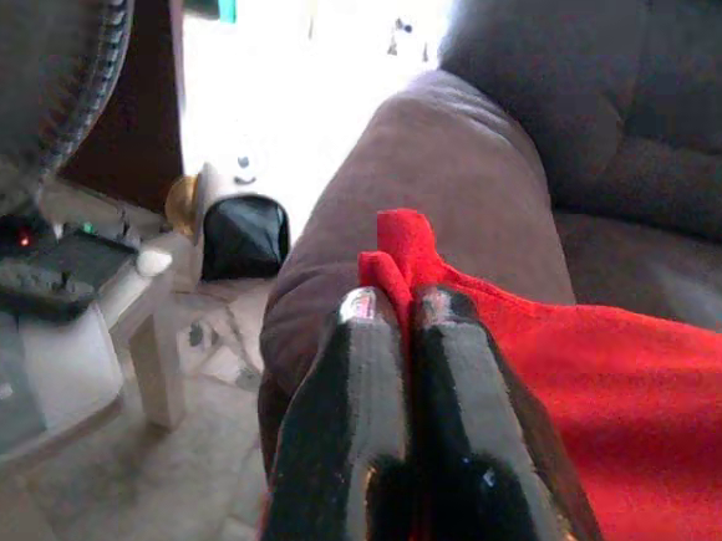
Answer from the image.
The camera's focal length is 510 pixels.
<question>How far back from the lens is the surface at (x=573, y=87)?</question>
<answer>The camera is 69.2 centimeters from the surface at (x=573, y=87).</answer>
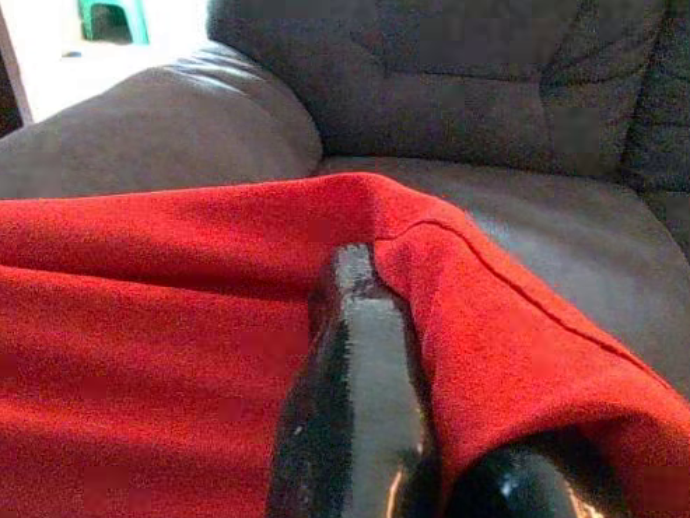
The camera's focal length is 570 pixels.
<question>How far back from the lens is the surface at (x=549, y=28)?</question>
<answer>The camera is 78.7 centimeters from the surface at (x=549, y=28).</answer>
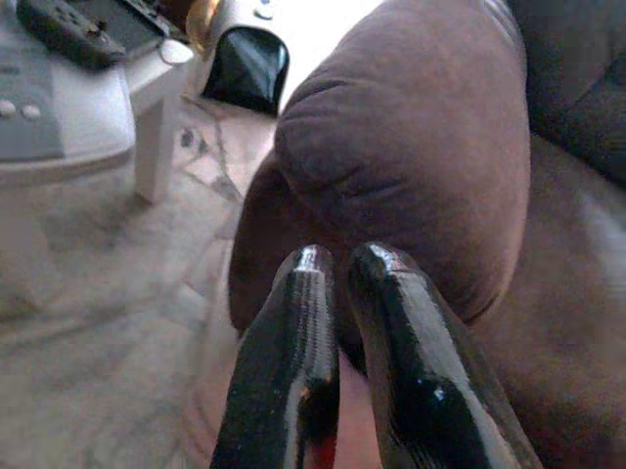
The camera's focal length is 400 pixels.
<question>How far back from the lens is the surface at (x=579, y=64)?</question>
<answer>The camera is 62.1 centimeters from the surface at (x=579, y=64).</answer>
